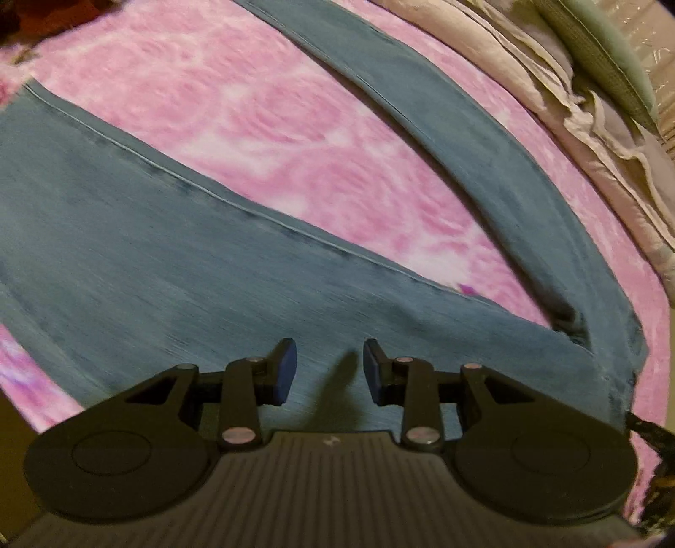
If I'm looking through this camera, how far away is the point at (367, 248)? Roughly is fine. Around 9 in
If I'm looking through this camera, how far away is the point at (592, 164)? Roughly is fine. Around 17 in
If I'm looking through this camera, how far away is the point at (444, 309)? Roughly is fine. Around 8 in
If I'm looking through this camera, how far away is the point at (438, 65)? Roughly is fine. Around 16 in
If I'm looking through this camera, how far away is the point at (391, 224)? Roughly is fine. Around 10 in
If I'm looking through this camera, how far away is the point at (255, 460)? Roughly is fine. Around 2 in
